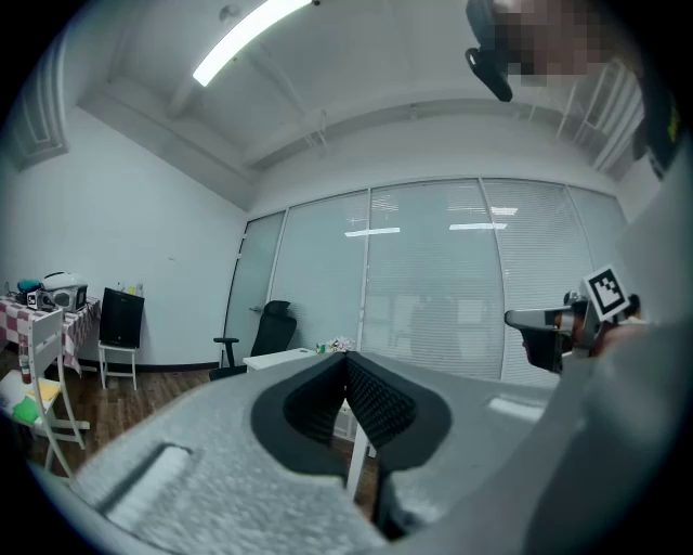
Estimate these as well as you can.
(1) please estimate depth for the spot at (328, 305)
(A) 0.90 m
(B) 2.40 m
(C) 1.47 m
(D) 0.55 m
Solution: (C)
(2) what is distance between the spot at (330, 240) and the spot at (328, 305)
(A) 0.65 m
(B) 0.44 m
Solution: (A)
(3) camera to the spot at (210, 211) distance pls
(A) 5.29 m
(B) 3.09 m
(C) 1.80 m
Solution: (C)
(4) how far away is the spot at (201, 331) from the camera in this shot
(A) 1.72 m
(B) 4.05 m
(C) 2.64 m
Solution: (A)
(5) The spot at (409, 247) to the spot at (350, 257), how far?
(A) 0.38 m
(B) 0.53 m
(C) 0.27 m
Solution: (B)
(6) What distance is the spot at (409, 247) from the camera at?
(A) 1.30 m
(B) 0.59 m
Solution: (A)
(7) What's the distance from my viewpoint to the spot at (413, 236)?
(A) 0.13 m
(B) 0.28 m
(C) 1.31 m
(D) 0.61 m
Solution: (C)
